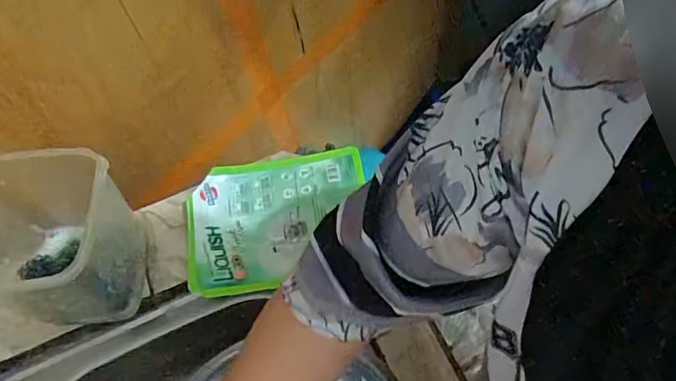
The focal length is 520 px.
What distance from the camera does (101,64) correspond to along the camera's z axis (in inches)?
26.90

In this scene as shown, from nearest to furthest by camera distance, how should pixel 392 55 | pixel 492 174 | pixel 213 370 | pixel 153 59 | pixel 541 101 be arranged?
1. pixel 541 101
2. pixel 492 174
3. pixel 213 370
4. pixel 153 59
5. pixel 392 55

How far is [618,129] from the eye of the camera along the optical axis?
0.214 m

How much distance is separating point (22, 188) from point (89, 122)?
306 millimetres

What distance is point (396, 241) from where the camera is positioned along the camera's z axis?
32.3 centimetres

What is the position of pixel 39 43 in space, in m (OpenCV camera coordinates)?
(-0.343, -0.169, 0.596)

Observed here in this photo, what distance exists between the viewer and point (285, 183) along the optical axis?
611 millimetres

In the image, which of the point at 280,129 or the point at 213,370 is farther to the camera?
the point at 280,129

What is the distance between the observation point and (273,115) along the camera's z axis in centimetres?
98.4

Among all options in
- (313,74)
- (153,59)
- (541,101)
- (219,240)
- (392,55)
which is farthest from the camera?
(392,55)

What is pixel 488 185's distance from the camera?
0.847 ft

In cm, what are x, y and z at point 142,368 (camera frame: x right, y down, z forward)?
(-21.5, 19.5, 57.0)

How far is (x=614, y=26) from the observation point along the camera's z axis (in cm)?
21.1

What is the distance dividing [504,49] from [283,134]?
842 mm

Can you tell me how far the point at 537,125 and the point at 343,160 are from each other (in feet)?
1.288

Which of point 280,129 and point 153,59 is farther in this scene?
point 280,129

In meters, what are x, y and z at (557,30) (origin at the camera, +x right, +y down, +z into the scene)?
(0.094, -0.069, 0.223)

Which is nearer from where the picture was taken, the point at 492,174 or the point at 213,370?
the point at 492,174

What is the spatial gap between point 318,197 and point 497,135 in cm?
35.3

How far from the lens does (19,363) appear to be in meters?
0.536

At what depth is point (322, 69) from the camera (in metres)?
0.975

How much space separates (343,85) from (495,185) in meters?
0.855

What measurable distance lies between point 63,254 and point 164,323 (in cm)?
12.7
